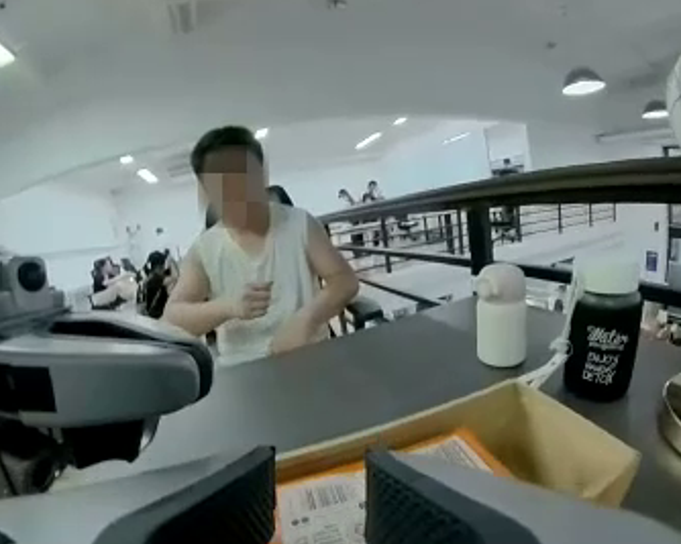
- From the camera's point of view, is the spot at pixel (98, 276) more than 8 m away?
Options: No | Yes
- No
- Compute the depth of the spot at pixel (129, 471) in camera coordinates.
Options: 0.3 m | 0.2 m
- 0.3 m
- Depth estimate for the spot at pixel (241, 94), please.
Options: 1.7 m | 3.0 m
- 3.0 m
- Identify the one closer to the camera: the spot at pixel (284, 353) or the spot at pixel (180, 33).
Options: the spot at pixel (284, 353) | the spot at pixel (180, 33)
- the spot at pixel (284, 353)
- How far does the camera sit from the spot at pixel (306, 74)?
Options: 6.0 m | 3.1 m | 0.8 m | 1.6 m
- 3.1 m
